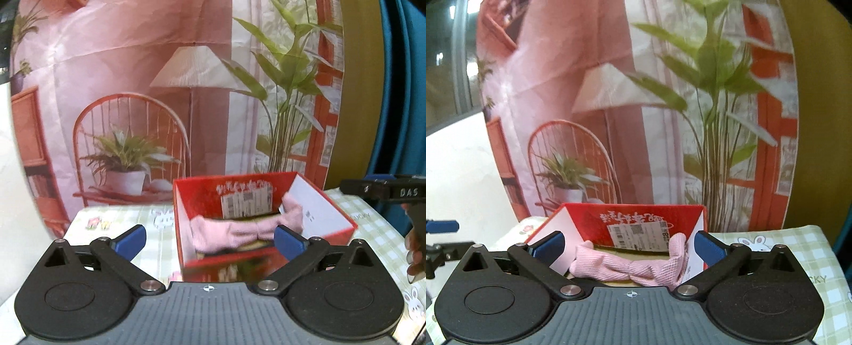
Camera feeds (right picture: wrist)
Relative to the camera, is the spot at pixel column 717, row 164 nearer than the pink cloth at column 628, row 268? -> no
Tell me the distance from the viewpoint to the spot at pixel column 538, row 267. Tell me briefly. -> Estimated at 68 millimetres.
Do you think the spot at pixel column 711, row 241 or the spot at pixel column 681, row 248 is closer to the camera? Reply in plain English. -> The spot at pixel column 711, row 241, by the look of it.
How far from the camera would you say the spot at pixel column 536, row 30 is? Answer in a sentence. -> I'd estimate 463 millimetres.
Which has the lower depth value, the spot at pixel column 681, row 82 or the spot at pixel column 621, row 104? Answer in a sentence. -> It looks like the spot at pixel column 681, row 82 is nearer.
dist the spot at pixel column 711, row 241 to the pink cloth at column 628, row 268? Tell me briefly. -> Straight line: 275 millimetres.
